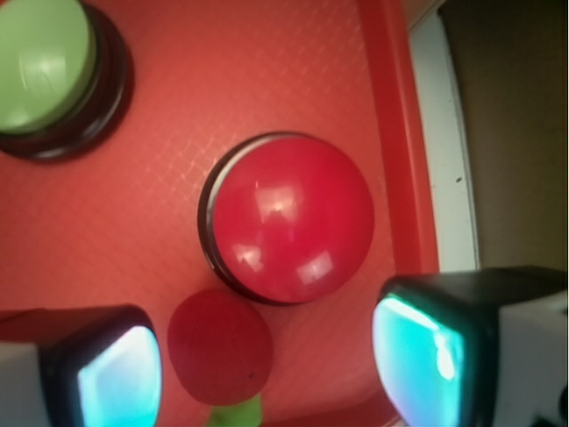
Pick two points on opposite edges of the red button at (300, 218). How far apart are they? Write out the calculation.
Real size ≈ 7.3 cm
Edge pixels: (205, 218), (373, 218)
Size in pixels = 373 − 205 = 168 px
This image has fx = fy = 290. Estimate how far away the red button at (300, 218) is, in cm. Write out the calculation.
Depth = focal length × real size ÷ size in pixels = 290 × 7.3 ÷ 168 = 12.6 cm
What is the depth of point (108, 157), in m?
0.149
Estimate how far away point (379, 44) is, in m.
0.154
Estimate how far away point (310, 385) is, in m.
0.163
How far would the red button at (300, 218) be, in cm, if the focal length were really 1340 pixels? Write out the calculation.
Depth = focal length × real size ÷ size in pixels = 1340 × 7.3 ÷ 168 = 58.2 cm
